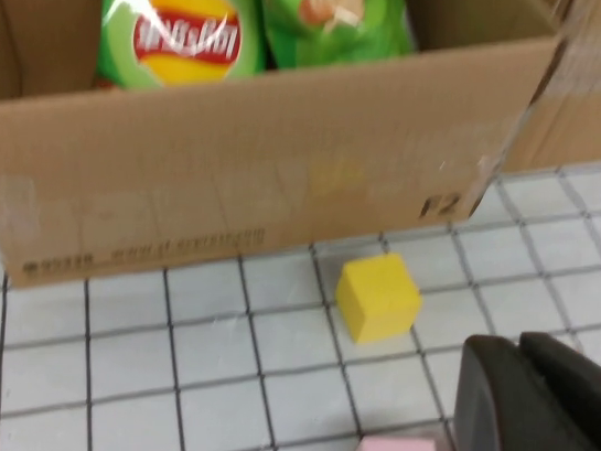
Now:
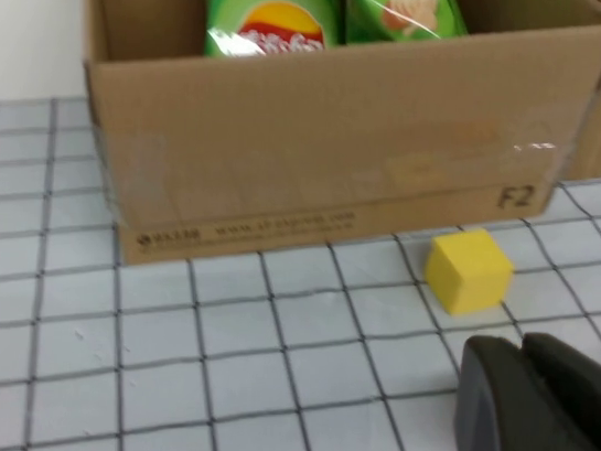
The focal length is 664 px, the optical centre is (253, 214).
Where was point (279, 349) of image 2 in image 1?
[172, 389]
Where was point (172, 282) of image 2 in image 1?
[65, 309]
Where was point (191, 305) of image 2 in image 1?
[83, 337]
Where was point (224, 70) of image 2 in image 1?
[88, 114]
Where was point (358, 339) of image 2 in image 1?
[257, 375]
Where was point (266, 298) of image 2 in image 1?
[165, 326]
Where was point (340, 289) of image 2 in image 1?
[244, 314]
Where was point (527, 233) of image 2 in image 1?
[449, 243]
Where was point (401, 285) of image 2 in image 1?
[310, 307]
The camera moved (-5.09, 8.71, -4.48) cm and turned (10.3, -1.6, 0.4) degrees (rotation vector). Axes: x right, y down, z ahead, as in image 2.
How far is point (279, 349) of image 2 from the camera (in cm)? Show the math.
Same point in image 1: (172, 389)
Lens distortion: small
Corrected for the turn = (172, 389) rotated by (-10.3, 1.6, -0.4) degrees = (188, 524)
Parallax in y = 524 - 349 = 175 px
Pixels from centre = 524 - 214 = 310 px
Depth = (focal length · move down - pixels from centre · move ahead) / parallax = (664 · 8.71 - 310 · (-4.48)) / 175 = (5783.44 - (-1388.8)) / 175 = 7172.24 / 175 = 41.0 cm
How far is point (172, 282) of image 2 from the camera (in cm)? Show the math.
Same point in image 1: (65, 309)
Lens distortion: small
Corrected for the turn = (65, 309) rotated by (-10.3, 1.6, -0.4) degrees = (78, 436)
Parallax in y = 436 - 282 = 154 px
Pixels from centre = 436 - 214 = 222 px
Depth = (focal length · move down - pixels from centre · move ahead) / parallax = (664 · 8.71 - 222 · (-4.48)) / 154 = (5783.44 - (-994.56)) / 154 = 6778 / 154 = 44.0 cm
